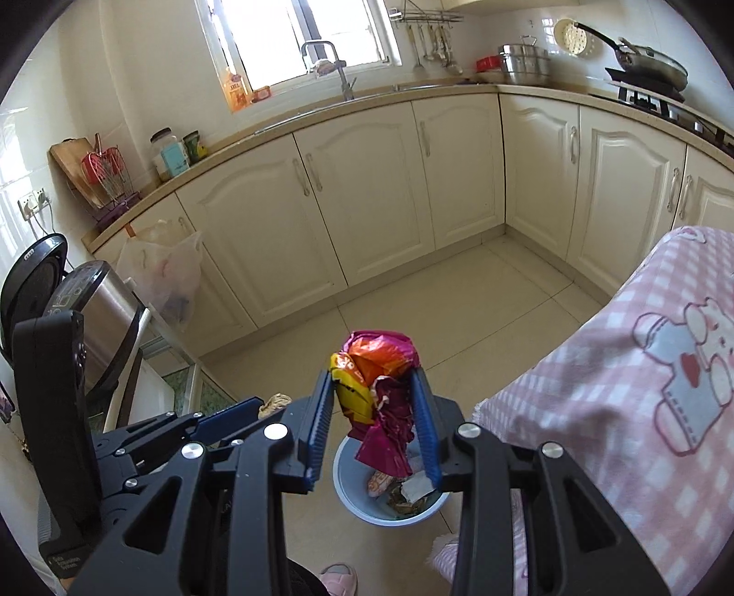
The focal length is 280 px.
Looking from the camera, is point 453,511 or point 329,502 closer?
point 453,511

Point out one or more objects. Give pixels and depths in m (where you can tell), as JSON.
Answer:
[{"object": "peel", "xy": [274, 404]}, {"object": "plastic bag", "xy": [168, 275], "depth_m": 0.725}, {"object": "steel appliance", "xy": [101, 312]}]

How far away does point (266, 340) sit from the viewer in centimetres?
119.2

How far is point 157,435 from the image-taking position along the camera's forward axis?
120 millimetres

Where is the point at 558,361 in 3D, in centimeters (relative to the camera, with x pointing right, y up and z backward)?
(14.0, -4.1, -17.3)

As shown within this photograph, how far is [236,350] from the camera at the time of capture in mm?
1176

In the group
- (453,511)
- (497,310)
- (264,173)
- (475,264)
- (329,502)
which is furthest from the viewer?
(475,264)

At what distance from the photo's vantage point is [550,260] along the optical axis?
1.09 meters

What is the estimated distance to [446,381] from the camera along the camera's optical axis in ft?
2.87

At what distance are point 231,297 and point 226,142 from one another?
80.0 cm

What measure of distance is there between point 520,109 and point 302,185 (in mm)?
912

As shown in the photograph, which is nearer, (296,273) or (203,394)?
(203,394)

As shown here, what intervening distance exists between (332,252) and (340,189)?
0.25m

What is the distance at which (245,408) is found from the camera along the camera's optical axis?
0.547 feet

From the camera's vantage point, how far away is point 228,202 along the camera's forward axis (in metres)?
0.80

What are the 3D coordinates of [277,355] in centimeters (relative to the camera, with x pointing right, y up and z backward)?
(-38.3, -20.0, -112.0)

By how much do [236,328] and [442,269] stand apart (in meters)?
0.95

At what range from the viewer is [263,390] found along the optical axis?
3.293ft
